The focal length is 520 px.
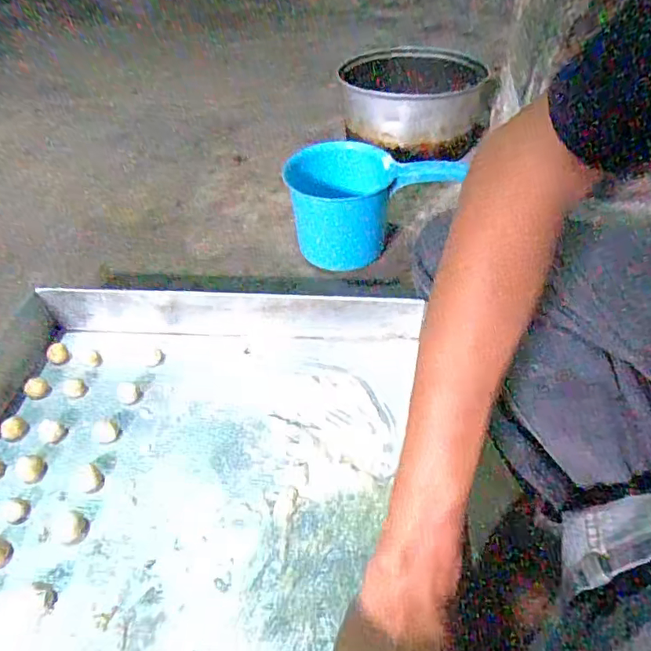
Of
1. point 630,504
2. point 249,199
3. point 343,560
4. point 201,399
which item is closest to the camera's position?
point 630,504

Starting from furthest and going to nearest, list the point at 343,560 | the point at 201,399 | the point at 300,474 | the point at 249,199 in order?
the point at 249,199
the point at 201,399
the point at 300,474
the point at 343,560

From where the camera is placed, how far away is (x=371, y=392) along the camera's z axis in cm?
54.3

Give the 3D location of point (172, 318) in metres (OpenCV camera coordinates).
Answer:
(-0.174, -0.008, 0.587)

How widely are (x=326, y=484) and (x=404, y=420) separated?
0.348 feet

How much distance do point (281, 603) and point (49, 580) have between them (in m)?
0.187

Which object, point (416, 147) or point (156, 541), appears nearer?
point (156, 541)

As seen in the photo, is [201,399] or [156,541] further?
[201,399]

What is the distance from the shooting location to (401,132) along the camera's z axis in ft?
2.574

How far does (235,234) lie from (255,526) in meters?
0.438

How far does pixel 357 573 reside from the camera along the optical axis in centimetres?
41.6

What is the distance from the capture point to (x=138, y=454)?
0.495 meters

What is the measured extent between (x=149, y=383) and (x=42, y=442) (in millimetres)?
112

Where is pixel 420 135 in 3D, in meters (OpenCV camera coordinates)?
(0.144, -0.290, 0.788)

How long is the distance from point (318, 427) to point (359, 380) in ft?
0.244

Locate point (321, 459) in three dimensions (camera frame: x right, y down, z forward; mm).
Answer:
(-3, 125, 485)

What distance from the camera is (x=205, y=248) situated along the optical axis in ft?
2.421

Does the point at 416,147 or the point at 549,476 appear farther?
the point at 416,147

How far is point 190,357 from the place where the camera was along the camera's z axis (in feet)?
1.915

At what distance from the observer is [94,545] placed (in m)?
0.433

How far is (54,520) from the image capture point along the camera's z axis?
0.448m

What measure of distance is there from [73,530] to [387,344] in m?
0.359

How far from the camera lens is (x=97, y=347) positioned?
58.4 cm
